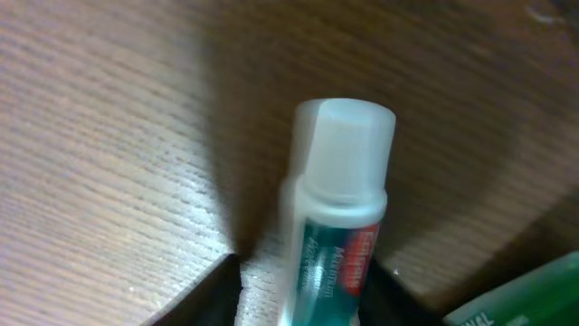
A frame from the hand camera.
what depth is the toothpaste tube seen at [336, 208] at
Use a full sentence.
The camera's distance to the toothpaste tube seen at [336, 208] comes out to 6.3 cm.
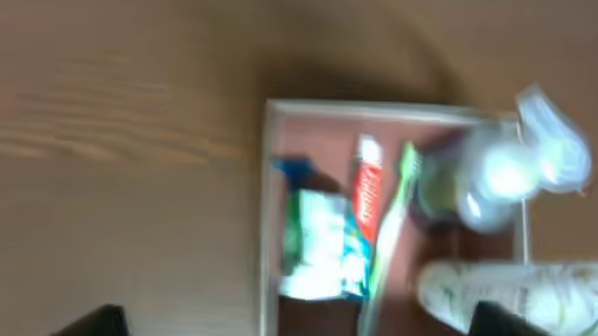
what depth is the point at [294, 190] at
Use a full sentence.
The camera's distance to the point at [294, 190] comes out to 31.7 cm.
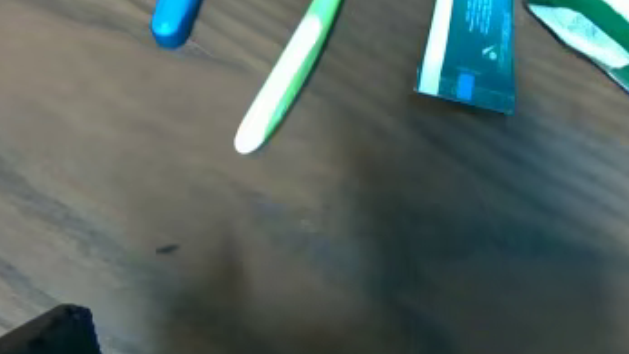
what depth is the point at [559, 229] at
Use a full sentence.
The camera's distance to the point at [559, 229] comes out to 17.8 cm.
